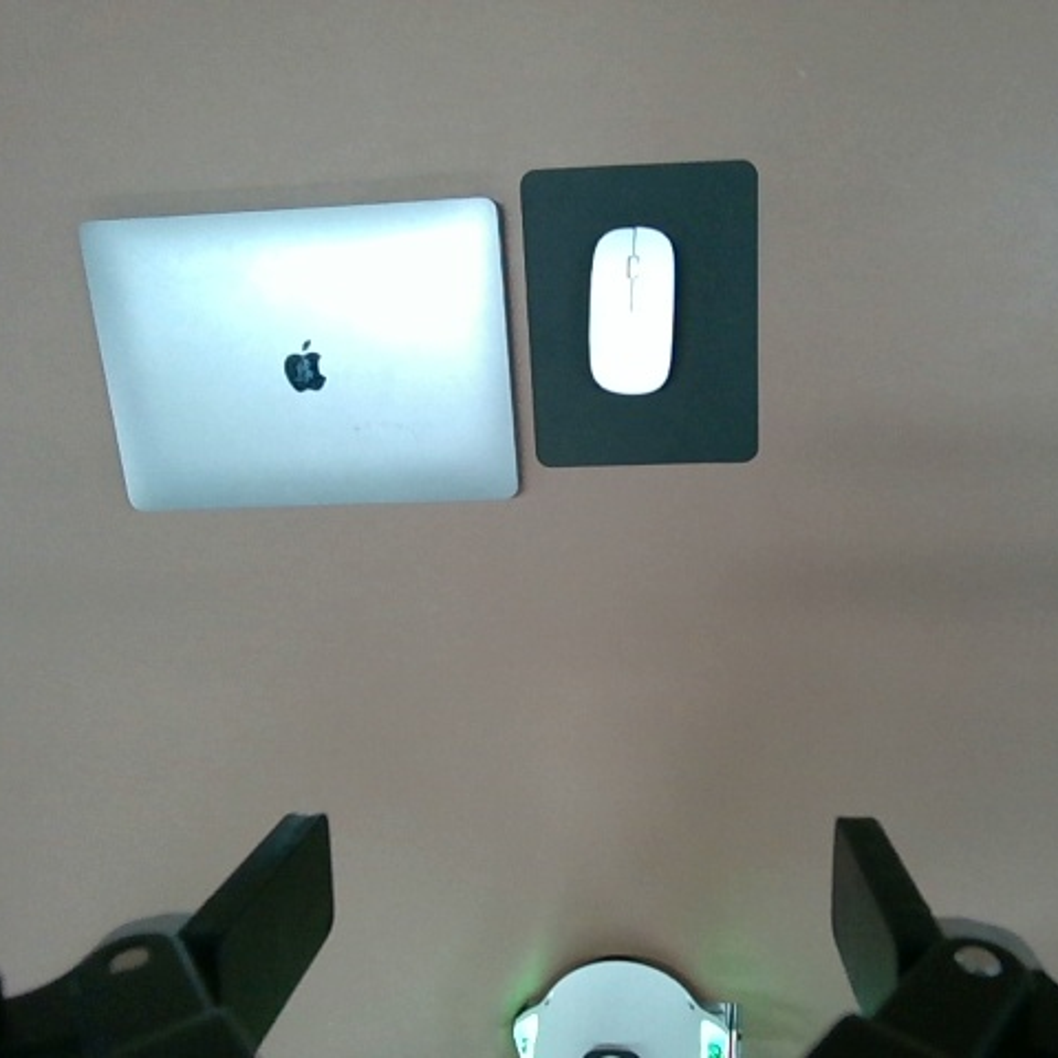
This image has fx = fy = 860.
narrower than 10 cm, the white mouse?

yes

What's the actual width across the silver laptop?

21.2 cm

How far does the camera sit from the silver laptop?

62.1 cm

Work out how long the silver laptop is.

30.7 cm

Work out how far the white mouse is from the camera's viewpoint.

57.9 cm

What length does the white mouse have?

11.2 cm

